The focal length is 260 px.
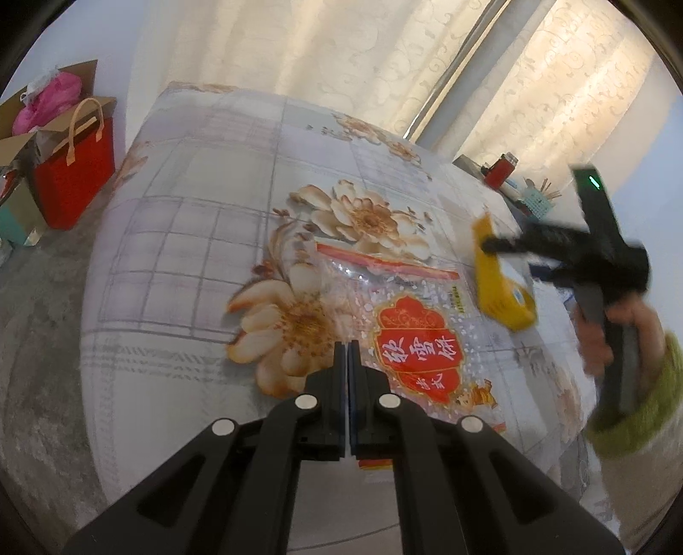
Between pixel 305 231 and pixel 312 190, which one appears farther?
pixel 312 190

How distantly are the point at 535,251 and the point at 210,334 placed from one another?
228 millimetres

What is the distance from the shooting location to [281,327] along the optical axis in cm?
13.3

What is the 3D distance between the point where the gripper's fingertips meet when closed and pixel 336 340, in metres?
0.013

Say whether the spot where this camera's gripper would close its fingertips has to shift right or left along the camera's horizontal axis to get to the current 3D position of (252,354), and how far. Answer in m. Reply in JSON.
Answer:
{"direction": "left", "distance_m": 0.042}

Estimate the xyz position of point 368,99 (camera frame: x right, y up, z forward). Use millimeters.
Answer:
(101, 717, 810)

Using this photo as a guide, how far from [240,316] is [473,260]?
0.841ft

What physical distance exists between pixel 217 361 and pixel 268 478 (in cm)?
7.4

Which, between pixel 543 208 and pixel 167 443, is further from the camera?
pixel 543 208

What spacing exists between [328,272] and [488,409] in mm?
156

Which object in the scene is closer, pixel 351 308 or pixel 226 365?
pixel 226 365

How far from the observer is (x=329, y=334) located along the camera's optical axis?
14.3 cm

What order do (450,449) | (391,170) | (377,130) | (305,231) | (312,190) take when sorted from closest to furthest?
(450,449)
(305,231)
(312,190)
(391,170)
(377,130)

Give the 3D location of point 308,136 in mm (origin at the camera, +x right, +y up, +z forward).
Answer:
(-41, 188, 287)

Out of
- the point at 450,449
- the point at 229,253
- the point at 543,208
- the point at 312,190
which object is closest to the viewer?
the point at 450,449

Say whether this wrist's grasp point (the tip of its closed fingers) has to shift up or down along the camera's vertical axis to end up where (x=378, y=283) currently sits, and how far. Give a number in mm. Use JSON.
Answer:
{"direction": "up", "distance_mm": 37}

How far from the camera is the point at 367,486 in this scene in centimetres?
9.9

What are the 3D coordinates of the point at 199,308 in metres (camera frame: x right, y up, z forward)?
(-0.071, -0.011, 0.118)

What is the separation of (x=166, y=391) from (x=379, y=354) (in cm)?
11.6

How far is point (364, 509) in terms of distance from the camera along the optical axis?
3.59 inches

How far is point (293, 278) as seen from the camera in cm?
15.4

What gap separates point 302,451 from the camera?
6.5 cm

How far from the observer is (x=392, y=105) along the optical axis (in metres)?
0.854

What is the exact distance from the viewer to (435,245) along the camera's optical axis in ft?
0.825

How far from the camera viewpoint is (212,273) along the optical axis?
0.132 metres

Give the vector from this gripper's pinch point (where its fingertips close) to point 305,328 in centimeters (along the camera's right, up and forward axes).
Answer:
(-1.9, 1.3, 0.8)

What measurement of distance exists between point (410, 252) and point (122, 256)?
0.717 feet
